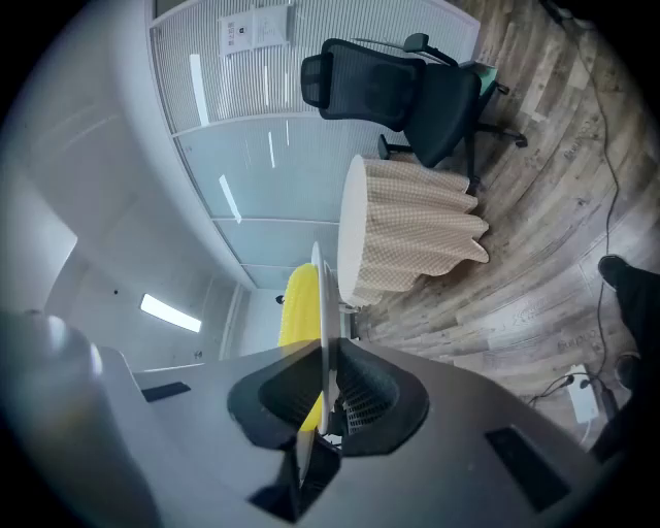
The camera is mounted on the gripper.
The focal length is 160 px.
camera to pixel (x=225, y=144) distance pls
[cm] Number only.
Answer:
101.0
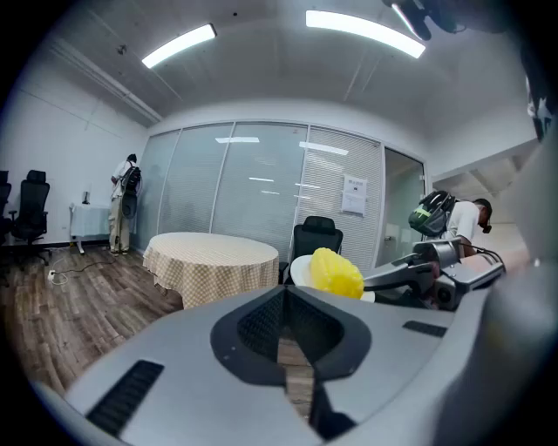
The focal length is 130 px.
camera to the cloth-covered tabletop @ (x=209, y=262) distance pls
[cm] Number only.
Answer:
56.8
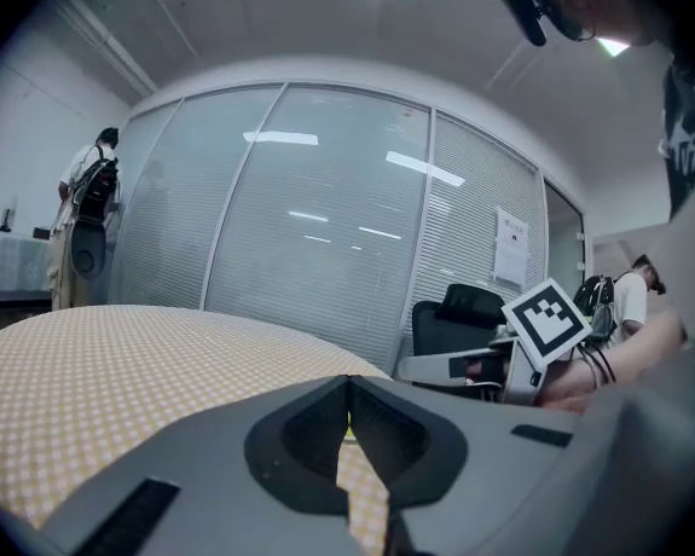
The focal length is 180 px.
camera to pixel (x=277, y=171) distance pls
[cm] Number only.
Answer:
91.6
